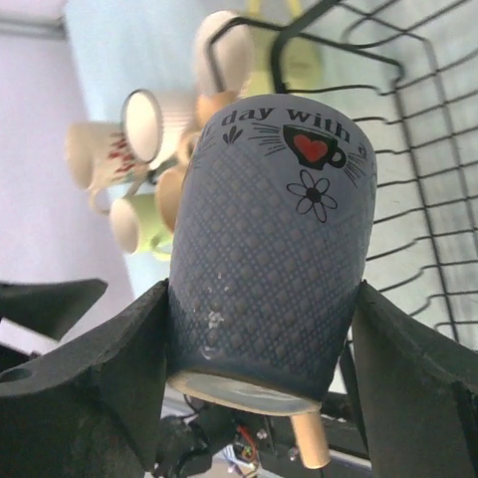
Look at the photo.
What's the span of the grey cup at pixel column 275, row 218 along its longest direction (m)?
0.098 meters
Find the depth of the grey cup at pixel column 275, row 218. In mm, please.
115 millimeters
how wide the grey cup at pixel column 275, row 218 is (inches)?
2.3 inches
